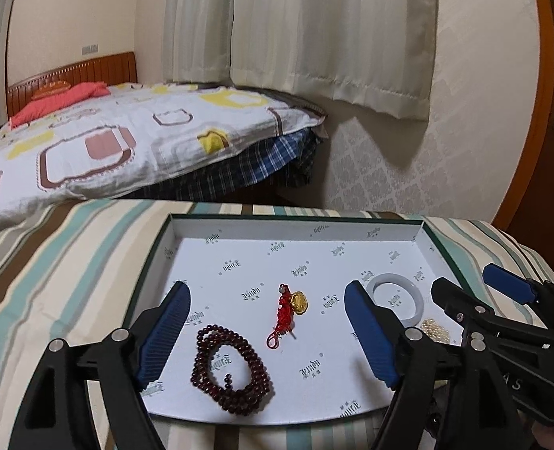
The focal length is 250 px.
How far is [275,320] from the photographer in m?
0.203

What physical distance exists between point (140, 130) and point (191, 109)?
7.66 inches

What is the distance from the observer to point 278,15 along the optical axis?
63.3cm

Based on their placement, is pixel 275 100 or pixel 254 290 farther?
pixel 275 100

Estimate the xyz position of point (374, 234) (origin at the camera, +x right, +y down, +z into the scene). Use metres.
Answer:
(0.125, 0.013, 0.294)

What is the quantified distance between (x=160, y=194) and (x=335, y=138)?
0.645 m

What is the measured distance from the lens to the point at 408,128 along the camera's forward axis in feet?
2.154

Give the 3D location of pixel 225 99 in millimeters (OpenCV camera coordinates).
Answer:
(-183, -448, 782)

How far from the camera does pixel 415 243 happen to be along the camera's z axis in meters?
0.302

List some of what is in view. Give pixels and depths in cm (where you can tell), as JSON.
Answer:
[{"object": "pearl beads", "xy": [435, 329], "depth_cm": 18.3}, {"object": "white bangle", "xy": [398, 298]}, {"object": "bed", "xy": [109, 141], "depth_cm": 47.2}, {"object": "shallow white box", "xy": [396, 233], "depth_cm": 29.6}, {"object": "gold coin", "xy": [301, 303], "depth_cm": 21.3}, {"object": "dark red bead bracelet", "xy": [231, 369]}]

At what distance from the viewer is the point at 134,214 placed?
312 mm

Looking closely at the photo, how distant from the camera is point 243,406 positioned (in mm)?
131

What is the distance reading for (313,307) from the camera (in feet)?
0.712

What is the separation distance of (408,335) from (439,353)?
16 millimetres

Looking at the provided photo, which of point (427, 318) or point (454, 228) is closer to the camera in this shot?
point (427, 318)

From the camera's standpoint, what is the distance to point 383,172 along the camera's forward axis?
0.789 metres

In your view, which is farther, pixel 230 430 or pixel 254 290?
pixel 254 290

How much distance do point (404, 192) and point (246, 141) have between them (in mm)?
551
